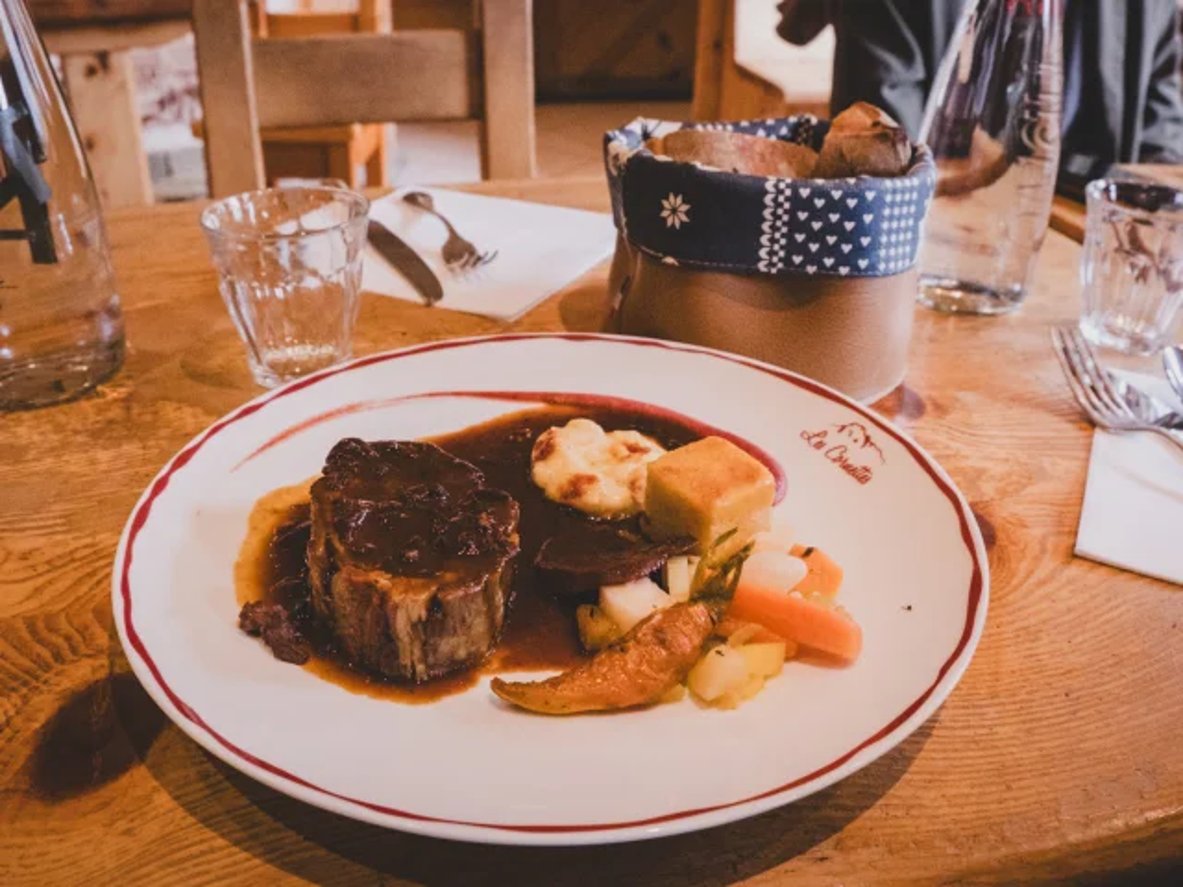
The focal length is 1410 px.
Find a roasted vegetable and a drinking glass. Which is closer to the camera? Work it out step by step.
Roasted vegetable: at (640, 651), depth ~ 49.1 cm
Drinking glass: at (291, 274), depth ~ 67.5 cm
Comparison: 49.1 < 67.5
Closer: roasted vegetable
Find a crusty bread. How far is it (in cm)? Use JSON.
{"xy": [736, 152], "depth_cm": 66.9}
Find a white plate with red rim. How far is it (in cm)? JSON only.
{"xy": [520, 749], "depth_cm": 46.8}
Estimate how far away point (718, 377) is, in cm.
64.0
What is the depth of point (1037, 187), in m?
0.728
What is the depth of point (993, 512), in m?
0.596
